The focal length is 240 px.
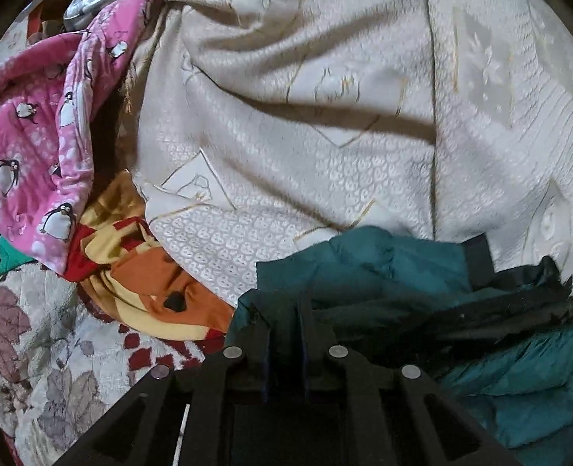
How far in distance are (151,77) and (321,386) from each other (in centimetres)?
42.9

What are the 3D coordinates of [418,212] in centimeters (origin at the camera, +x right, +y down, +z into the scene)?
(12.4, -2.1, 19.8)

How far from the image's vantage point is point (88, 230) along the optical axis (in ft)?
0.716

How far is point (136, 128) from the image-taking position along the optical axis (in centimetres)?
30.6

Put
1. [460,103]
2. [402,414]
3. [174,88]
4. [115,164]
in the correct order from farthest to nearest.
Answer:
[115,164]
[174,88]
[460,103]
[402,414]

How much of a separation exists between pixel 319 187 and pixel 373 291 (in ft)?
0.361

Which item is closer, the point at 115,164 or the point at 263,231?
the point at 263,231

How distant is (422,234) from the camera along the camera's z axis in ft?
0.647

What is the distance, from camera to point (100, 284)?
0.677 ft

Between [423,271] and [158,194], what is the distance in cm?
28.5

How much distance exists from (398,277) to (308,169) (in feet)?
0.433

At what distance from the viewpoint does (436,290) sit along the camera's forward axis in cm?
16.3

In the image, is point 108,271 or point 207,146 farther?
point 207,146

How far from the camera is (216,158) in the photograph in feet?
0.898

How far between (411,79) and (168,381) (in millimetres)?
294

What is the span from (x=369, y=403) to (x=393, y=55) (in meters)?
0.280

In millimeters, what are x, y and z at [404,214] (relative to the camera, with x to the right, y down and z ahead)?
(108, -18, 198)

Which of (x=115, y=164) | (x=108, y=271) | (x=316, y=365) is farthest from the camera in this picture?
(x=115, y=164)

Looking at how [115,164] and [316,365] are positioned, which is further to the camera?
[115,164]

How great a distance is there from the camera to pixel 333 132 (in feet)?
0.817

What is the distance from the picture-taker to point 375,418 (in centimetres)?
4.4

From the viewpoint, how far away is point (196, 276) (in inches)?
8.16

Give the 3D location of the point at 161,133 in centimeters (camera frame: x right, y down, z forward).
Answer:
(-18.5, -15.2, 29.6)
